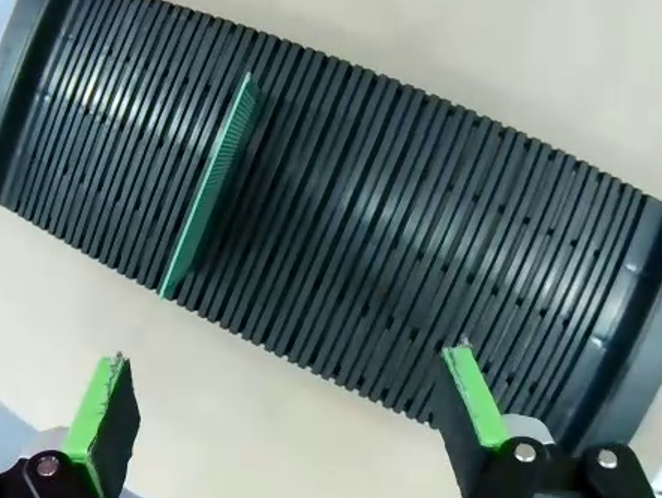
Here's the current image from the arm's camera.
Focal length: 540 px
- Find how much deeper the spot at pixel column 114, row 341 is than the PCB at pixel column 210, row 188 in this image.
- Approximately 6.4 centimetres
- what's the real distance the PCB at pixel column 210, row 188 to the spot at pixel column 219, row 62
- Approximately 8.5 centimetres
- the depth at the rack at pixel column 411, row 264?
- Approximately 30.7 centimetres
- Tell me the distance between the camera and the spot at pixel column 418, row 494.
- Approximately 32.8 centimetres
- Tell me how far into the scene the spot at pixel column 430, row 102 sits, measured from the camera.
- Approximately 30.1 centimetres
- Say the depth of the spot at pixel column 478, row 222.
- Approximately 29.9 centimetres
- Estimate how far from the lens the spot at pixel column 219, row 62 is.
- Approximately 32.0 centimetres
